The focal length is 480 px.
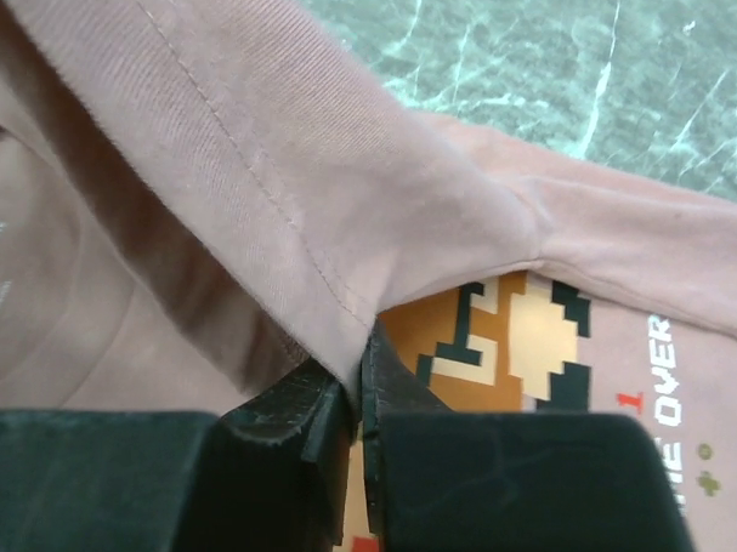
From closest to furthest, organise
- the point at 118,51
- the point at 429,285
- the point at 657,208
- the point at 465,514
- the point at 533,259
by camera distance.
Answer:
the point at 465,514
the point at 118,51
the point at 429,285
the point at 533,259
the point at 657,208

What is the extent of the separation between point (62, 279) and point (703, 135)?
366 mm

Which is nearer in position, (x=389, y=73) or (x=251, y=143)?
(x=251, y=143)

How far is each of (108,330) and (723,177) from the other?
348 millimetres

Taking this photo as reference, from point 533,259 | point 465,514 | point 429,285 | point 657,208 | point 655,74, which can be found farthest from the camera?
point 655,74

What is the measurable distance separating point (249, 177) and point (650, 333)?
0.219 m

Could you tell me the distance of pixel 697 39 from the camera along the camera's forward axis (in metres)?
0.331

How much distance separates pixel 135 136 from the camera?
0.092 metres

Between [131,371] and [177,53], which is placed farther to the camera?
[131,371]

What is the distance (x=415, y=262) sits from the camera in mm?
162

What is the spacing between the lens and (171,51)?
0.293 ft

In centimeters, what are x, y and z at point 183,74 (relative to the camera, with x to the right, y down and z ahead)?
(-3.6, -3.9, 9.2)

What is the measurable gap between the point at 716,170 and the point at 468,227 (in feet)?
0.742

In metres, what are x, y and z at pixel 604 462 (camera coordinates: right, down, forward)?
(0.016, 0.013, 0.032)

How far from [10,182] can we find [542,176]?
247 millimetres

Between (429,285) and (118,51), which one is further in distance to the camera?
(429,285)

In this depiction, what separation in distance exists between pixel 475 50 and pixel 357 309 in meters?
0.220

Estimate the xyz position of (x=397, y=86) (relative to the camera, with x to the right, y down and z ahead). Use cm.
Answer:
(1.6, -10.4, 26.2)

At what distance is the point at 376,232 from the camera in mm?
139

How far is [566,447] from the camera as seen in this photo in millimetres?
32

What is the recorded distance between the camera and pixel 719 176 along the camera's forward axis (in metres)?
0.289

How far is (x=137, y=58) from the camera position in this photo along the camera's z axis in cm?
8.7

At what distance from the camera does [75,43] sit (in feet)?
0.269
